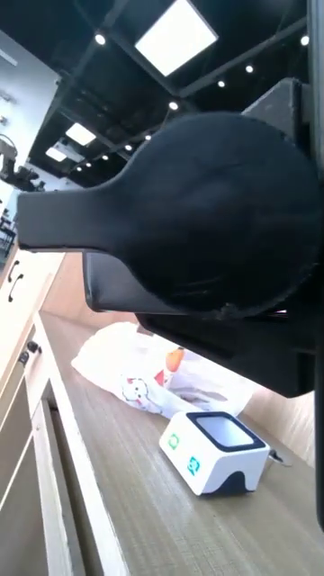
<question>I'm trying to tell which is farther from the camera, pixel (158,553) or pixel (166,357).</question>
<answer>pixel (166,357)</answer>
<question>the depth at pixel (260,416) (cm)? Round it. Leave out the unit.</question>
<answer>71</answer>
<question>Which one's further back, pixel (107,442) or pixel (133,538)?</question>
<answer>pixel (107,442)</answer>
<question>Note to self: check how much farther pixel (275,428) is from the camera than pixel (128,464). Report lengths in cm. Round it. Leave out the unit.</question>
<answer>31</answer>
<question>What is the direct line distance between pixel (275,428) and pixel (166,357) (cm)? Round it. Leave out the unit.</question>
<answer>35</answer>
